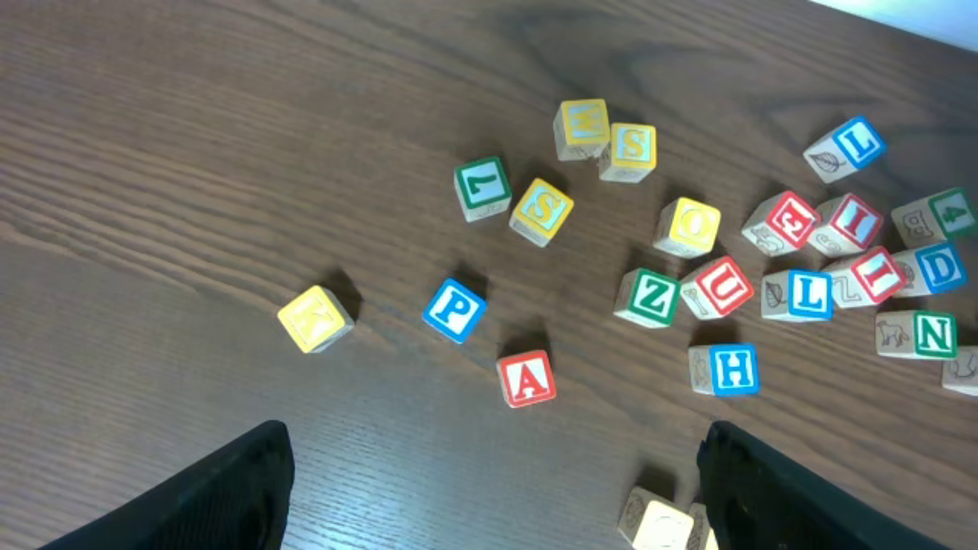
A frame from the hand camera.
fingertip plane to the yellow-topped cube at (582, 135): 26.3 cm
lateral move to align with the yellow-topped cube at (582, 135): right: 5.9 cm
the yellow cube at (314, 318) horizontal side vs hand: left
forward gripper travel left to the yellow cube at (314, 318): 18.4 cm
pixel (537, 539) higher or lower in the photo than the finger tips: lower
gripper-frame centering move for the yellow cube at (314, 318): left: 10.7 cm / down: 8.2 cm
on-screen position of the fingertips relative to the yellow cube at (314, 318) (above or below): below
